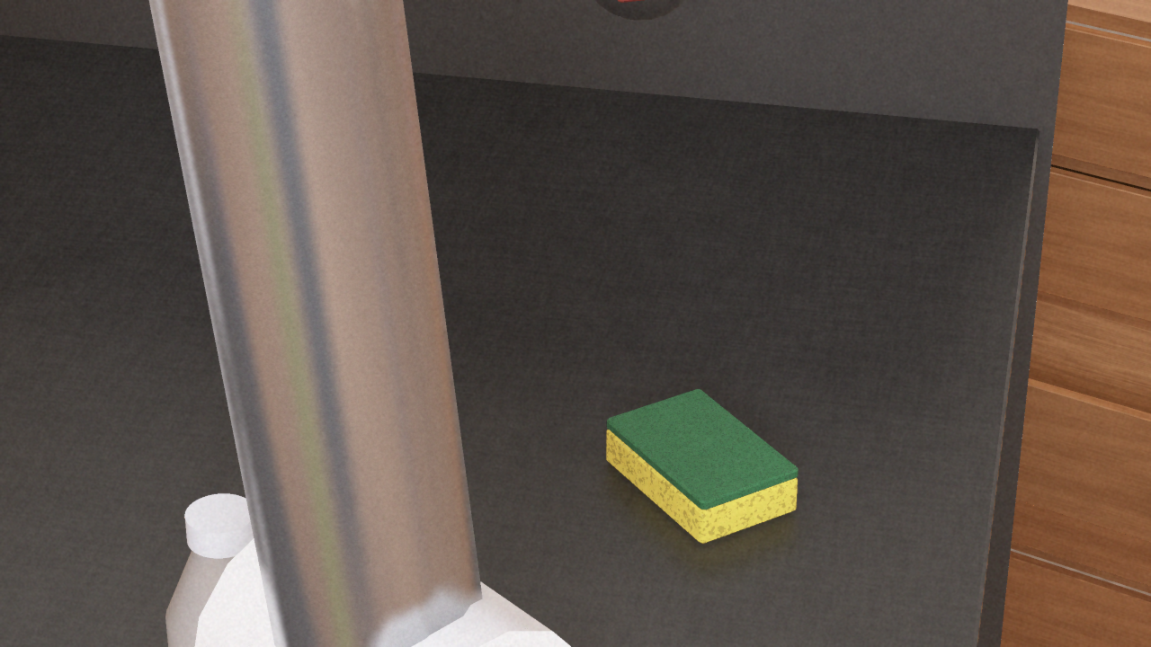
> does the camera sit more than 290 cm from the sponge near (701, 465)
[A] Yes
[B] No
[B] No
> I'd like to know which is nearer the camera: the point at (726, 517) or the point at (239, 634).
[A] the point at (726, 517)
[B] the point at (239, 634)
[B] the point at (239, 634)
> Do you think the point at (766, 40) or the point at (313, 479) is closer to the camera?
[A] the point at (766, 40)
[B] the point at (313, 479)
[B] the point at (313, 479)
> Could you check if the point at (402, 24) is closer to the camera than 200 cm?
[A] No
[B] Yes
[B] Yes
